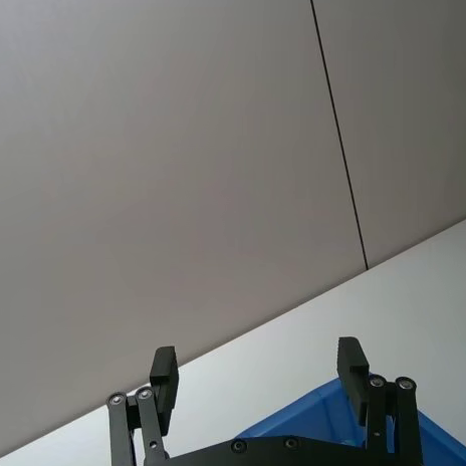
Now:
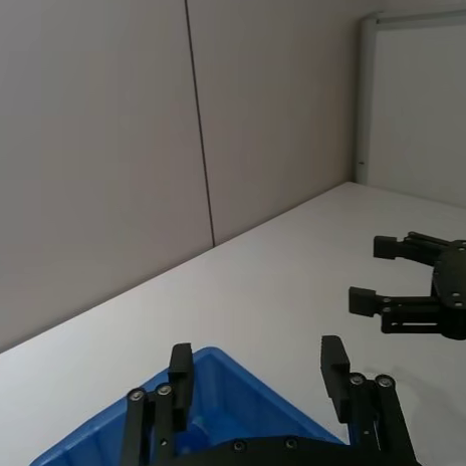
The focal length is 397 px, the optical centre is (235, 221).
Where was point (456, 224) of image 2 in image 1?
out of view
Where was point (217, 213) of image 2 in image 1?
[367, 234]
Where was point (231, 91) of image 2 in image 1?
[372, 111]
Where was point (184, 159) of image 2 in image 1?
[328, 183]
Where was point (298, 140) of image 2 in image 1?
[456, 148]
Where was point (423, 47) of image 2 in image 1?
out of view
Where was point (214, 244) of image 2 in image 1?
[367, 267]
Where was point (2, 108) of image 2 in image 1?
[169, 159]
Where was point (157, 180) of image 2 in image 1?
[303, 206]
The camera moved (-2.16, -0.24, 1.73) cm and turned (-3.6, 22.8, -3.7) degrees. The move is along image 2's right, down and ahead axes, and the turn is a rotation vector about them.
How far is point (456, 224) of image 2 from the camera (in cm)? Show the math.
Match in image 1: out of view, so can't triangulate
Depth ≈ 71.8 cm
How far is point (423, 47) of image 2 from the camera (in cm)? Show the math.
Match in image 1: out of view, so can't triangulate
Depth ≈ 73.8 cm
